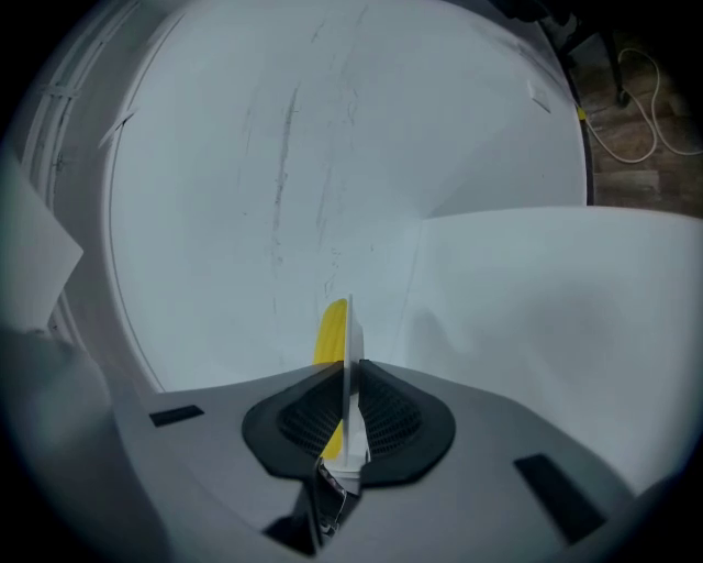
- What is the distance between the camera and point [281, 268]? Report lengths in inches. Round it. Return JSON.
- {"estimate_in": 15}
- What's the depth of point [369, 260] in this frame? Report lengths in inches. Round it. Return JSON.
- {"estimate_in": 14}
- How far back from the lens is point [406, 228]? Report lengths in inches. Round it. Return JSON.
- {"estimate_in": 13}
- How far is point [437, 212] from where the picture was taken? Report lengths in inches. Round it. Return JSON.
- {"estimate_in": 13}
